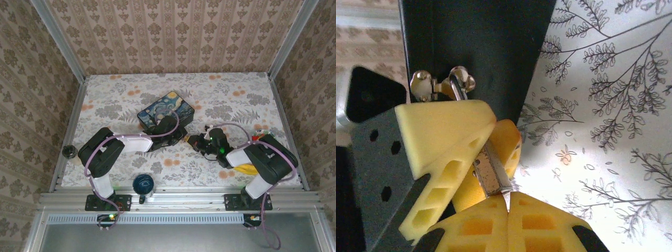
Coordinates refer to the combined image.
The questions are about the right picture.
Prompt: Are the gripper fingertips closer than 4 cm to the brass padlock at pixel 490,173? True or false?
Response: true

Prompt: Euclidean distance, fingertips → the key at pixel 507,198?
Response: Estimated at 1.1 cm.

